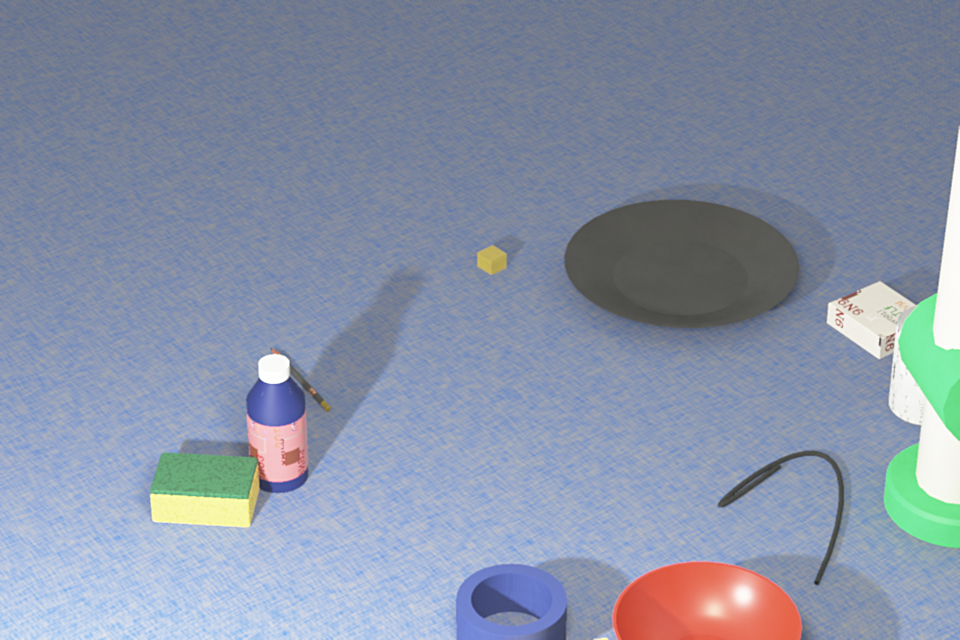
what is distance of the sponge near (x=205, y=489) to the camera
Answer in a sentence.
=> The photo places the sponge near (x=205, y=489) at a depth of 2.71 m.
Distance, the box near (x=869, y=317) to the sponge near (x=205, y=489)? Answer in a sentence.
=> As the crow flies, the box near (x=869, y=317) to the sponge near (x=205, y=489) is 0.76 m.
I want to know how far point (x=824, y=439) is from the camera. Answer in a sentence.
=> The estimated depth of point (x=824, y=439) from the camera is 2.85 m.
